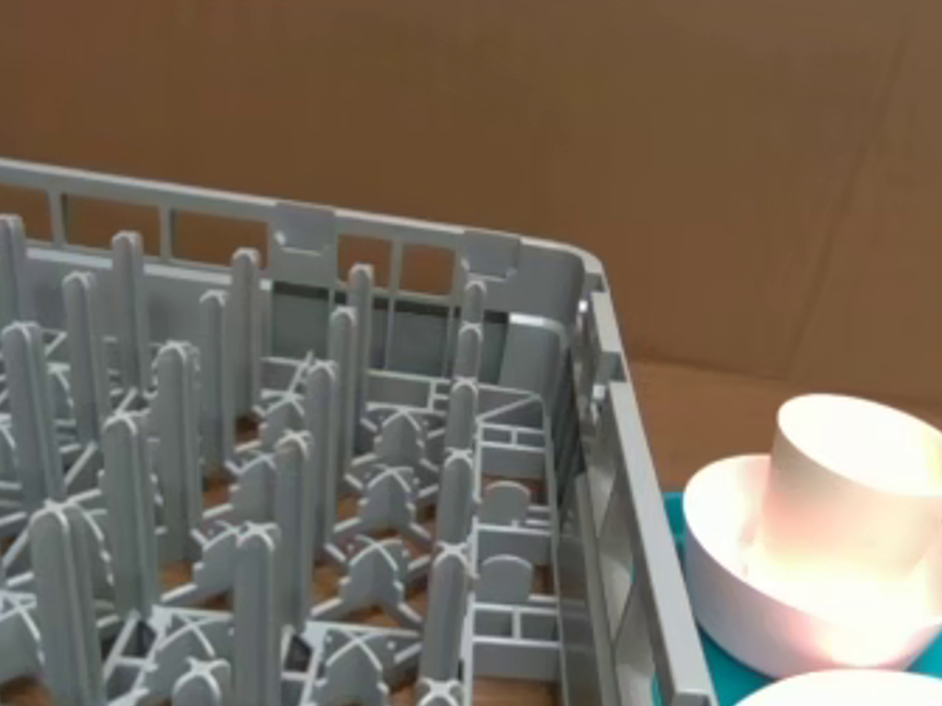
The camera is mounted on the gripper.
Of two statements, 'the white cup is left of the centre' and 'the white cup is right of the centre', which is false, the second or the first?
the first
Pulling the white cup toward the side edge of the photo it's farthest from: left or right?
left
